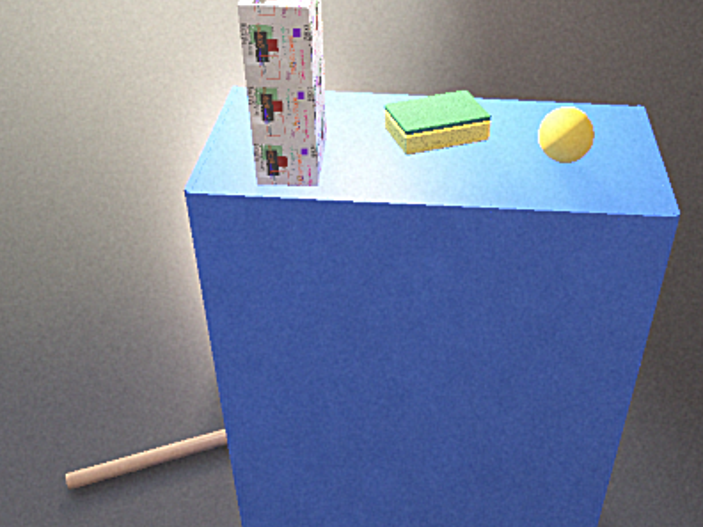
Please determine how far apart the sponge near [437, 123] and the ball near [567, 135] are. Tell me briefly.
=> 134 mm or so.
Point [254, 522] — depth? Tell me briefly.
=> Approximately 1167 mm.
Ranking the hammer near [146, 460] and the ball near [567, 135] by distance from the camera, which comes out farther? Tell me briefly.
=> The hammer is more distant.
Report the depth value at the box near [284, 73]. Tell me briefly.
=> Roughly 782 mm from the viewpoint.
What distance is the sponge near [437, 123] from the camera at? Tell me briefly.
=> It's roughly 891 mm from the lens.
Guess how far point [604, 520] is from the lens. Tell me briefly.
=> Somewhere near 1278 mm.
camera to point [258, 132] distance pls
Tell me briefly.
=> The depth is 821 mm.
